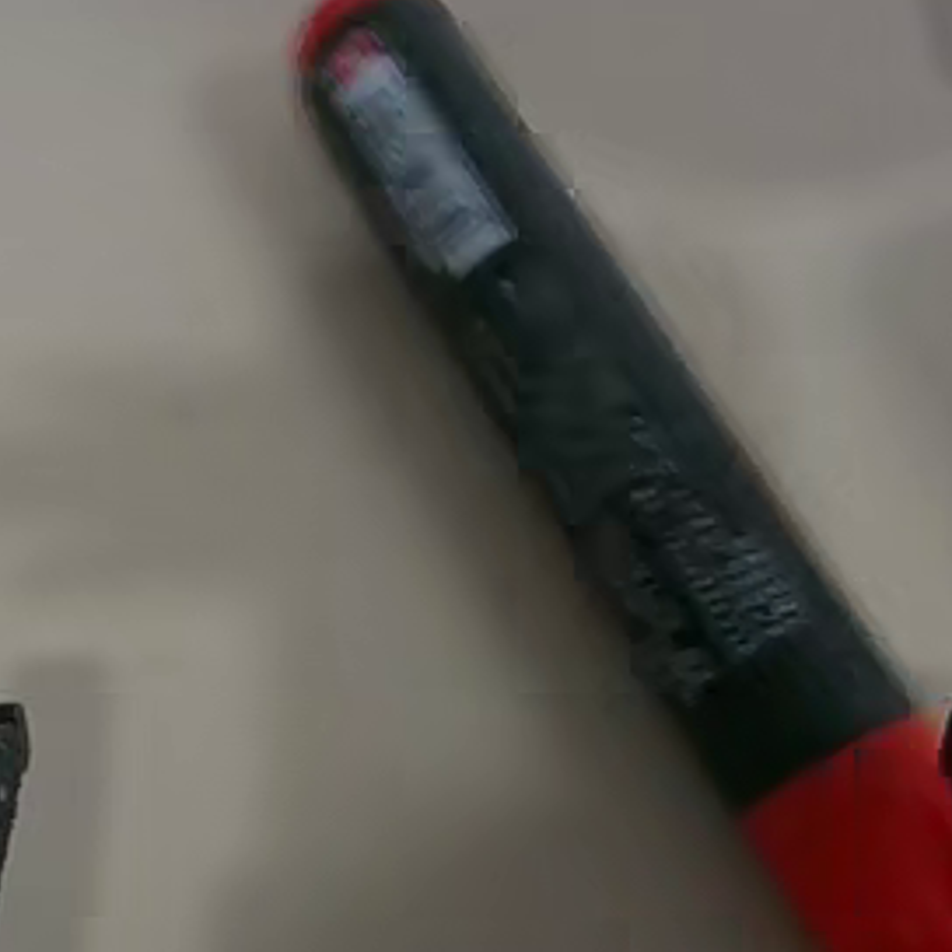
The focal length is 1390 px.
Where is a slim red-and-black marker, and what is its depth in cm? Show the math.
Location: (806, 733)
Endpoints: (621, 618), (778, 513)
Apparent size = sqrt((778 - 621)^2 + (618 - 513)^2) = 189 px
True size: about 1.6 cm
Depth = focal length * true size / apparent size = 1390 * 1.6 / 189 = 11.8 cm
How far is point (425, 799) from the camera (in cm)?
11.9
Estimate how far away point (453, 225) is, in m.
0.127
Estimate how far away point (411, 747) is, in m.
0.121
